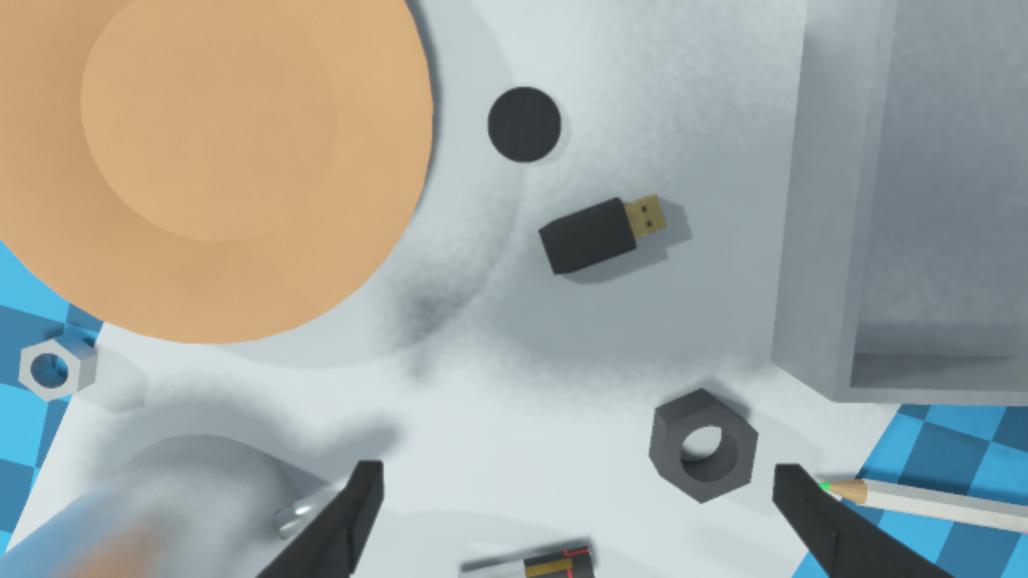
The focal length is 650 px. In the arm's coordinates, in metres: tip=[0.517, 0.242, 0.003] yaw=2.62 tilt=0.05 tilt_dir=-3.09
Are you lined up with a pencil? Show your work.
Pencil: at (932, 503)
Where the gripper would land: (556, 402)
Offset right in the image ≈ 0.138 m
Offset up in the image ≈ -0.035 m
Image right, in the arm's axes = (cos(yaw), sin(yaw)) = (cos(2.62), sin(2.62)) = (-0.867, 0.498)
Image up, in the arm's axes = (-sin(yaw), cos(yaw)) = (-0.498, -0.867)
Move = offset right * image right + offset up * image up = 0.138 * (-0.867, 0.498) + (-0.035) * (-0.498, -0.867) = (-0.102, 0.099) m
Goal = tip + move = (0.517, 0.242) + (-0.102, 0.099) = (0.415, 0.341) m
Length of the move = sqrt((-0.102)^2 + 0.099^2) = 0.142 m
Lined up (within 0.02 m)? 0.142 >= 0.02, so no
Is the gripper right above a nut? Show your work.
Nut: at (715, 466)
Where the gripper would land: (556, 402)
Offset right in the image ≈ 0.057 m
Offset up in the image ≈ -0.021 m
Image right, in the arm's axes = (cos(yaw), sin(yaw)) = (cos(2.62), sin(2.62)) = (-0.867, 0.498)
Image up, in the arm's axes = (-sin(yaw), cos(yaw)) = (-0.498, -0.867)
Move = offset right * image right + offset up * image up = 0.057 * (-0.867, 0.498) + (-0.021) * (-0.498, -0.867) = (-0.039, 0.047) m
Goal = tip + move = (0.517, 0.242) + (-0.039, 0.047) = (0.478, 0.289) m
Length of the move = sqrt((-0.039)^2 + 0.047^2) = 0.061 m
Lined up (within 0.02 m)? 0.061 >= 0.02, so no
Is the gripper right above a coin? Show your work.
Coin: at (524, 124)
Where the gripper would land: (556, 402)
Offset right in the image ≈ -0.012 m
Offset up in the image ≈ 0.098 m
Image right, in the arm's axes = (cos(yaw), sin(yaw)) = (cos(2.62), sin(2.62)) = (-0.867, 0.498)
Image up, in the arm's axes = (-sin(yaw), cos(yaw)) = (-0.498, -0.867)
Move = offset right * image right + offset up * image up = -0.012 * (-0.867, 0.498) + 0.098 * (-0.498, -0.867) = (-0.038, -0.091) m
Goal = tip + move = (0.517, 0.242) + (-0.038, -0.091) = (0.479, 0.151) m
Length of the move = sqrt((-0.038)^2 + (-0.091)^2) = 0.099 m
Lined up (within 0.02 m)? 0.099 >= 0.02, so no
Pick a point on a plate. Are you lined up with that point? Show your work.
Plate: at (209, 156)
Where the gripper would land: (556, 402)
Offset right in the image ≈ -0.116 m
Offset up in the image ≈ 0.087 m
Image right, in the arm's axes = (cos(yaw), sin(yaw)) = (cos(2.62), sin(2.62)) = (-0.867, 0.498)
Image up, in the arm's axes = (-sin(yaw), cos(yaw)) = (-0.498, -0.867)
Move = offset right * image right + offset up * image up = -0.116 * (-0.867, 0.498) + 0.087 * (-0.498, -0.867) = (0.057, -0.133) m
Goal = tip + move = (0.517, 0.242) + (0.057, -0.133) = (0.574, 0.109) m
Length of the move = sqrt(0.057^2 + (-0.133)^2) = 0.145 m
Lined up (within 0.02 m)? 0.145 >= 0.02, so no
